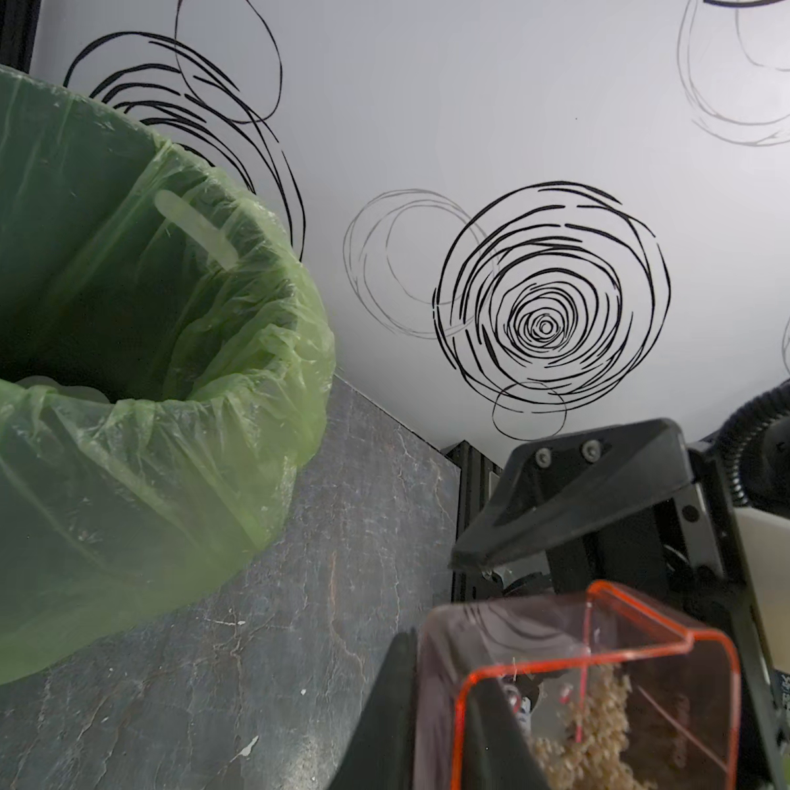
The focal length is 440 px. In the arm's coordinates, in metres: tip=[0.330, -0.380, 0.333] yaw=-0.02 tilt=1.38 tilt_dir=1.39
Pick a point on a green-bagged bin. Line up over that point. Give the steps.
Green-bagged bin: pixel (23, 239)
Spot straight below the gripper: (434, 648)
Offset right in the image ≈ -0.186 m
Offset up in the image ≈ 0.221 m
Image right, in the arm's axes = (cos(yaw), sin(yaw)) = (cos(-0.02), sin(-0.02)) = (1.000, -0.020)
Image up, in the arm's axes = (-sin(yaw), cos(yaw)) = (0.020, 1.000)
Move = offset right × image right + offset up × image up = -0.186 × (1.000, -0.020) + 0.221 × (0.020, 1.000) = (-0.182, 0.225) m
Goal = tip + move = (0.330, -0.380) + (-0.182, 0.225) = (0.148, -0.155) m
Distance to move = √((-0.182)² + 0.225²) = 0.289 m
Already lined up (within 0.02 m)? 0.289 ≥ 0.02, so no
